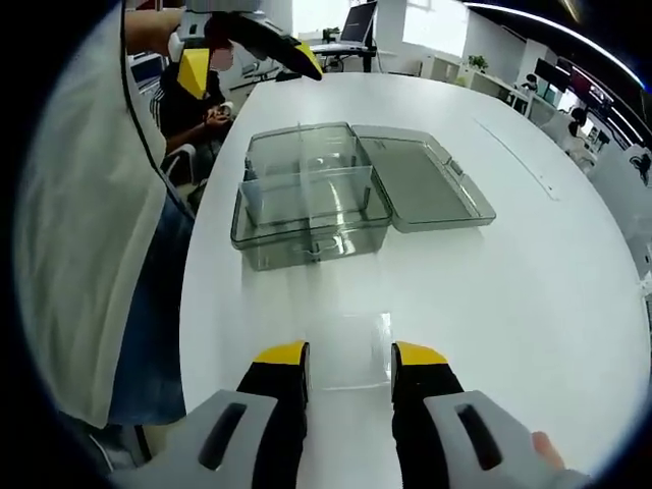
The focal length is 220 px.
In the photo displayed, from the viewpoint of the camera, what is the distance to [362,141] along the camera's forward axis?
0.237 meters

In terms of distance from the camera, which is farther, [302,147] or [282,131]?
[302,147]

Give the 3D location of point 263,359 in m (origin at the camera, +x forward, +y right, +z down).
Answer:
(0.084, -0.036, 0.051)

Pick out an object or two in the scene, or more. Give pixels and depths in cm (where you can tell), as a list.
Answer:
- open fixture box (311,199): 18.6 cm
- clear divider (346,349)
- white table (509,295): 15.9 cm

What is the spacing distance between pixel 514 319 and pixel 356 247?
0.554 feet

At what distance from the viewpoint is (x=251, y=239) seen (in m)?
0.134

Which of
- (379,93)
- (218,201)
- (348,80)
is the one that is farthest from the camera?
(348,80)

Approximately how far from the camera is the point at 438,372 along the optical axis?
7.2 centimetres

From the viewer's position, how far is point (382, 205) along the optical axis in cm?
16.3

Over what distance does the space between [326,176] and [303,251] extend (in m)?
0.064

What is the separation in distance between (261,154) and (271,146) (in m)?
0.016

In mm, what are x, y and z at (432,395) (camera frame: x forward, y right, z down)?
(57, 32, 52)

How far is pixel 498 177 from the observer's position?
0.264 m

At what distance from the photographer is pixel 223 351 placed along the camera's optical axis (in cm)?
13.4

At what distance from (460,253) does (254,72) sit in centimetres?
414.1

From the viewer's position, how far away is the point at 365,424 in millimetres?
109

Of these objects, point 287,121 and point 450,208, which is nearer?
point 450,208

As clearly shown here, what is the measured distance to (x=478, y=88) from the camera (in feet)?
7.434
